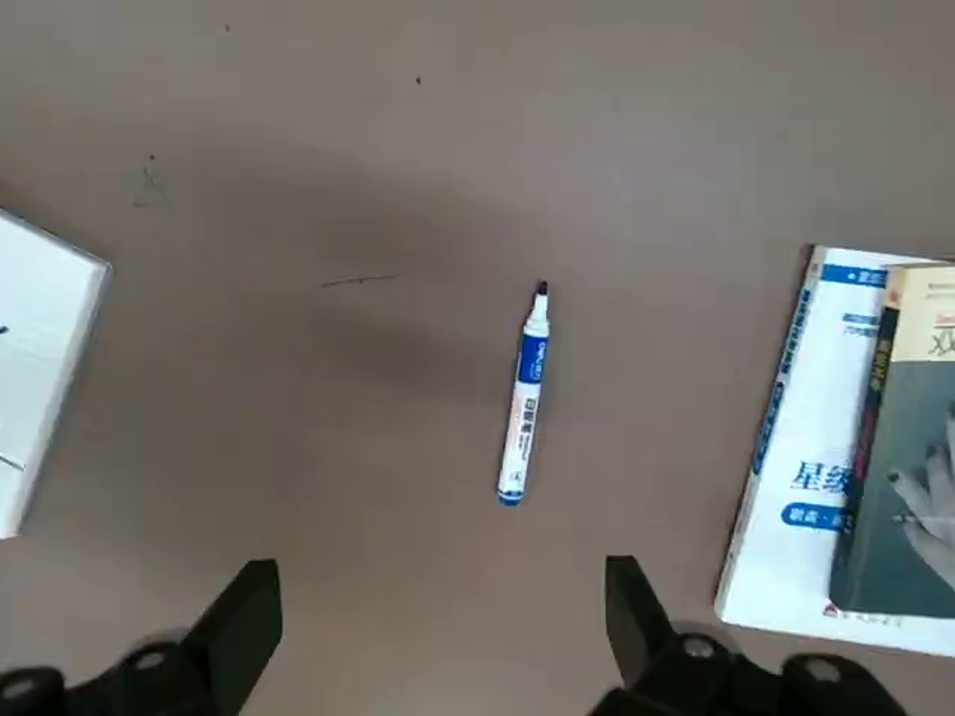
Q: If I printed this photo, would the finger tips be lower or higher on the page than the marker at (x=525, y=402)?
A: Lower.
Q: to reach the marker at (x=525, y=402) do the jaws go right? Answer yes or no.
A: Yes.
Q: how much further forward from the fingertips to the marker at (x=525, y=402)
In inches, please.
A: 7.2 in.
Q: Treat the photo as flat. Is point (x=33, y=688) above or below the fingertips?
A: Below.
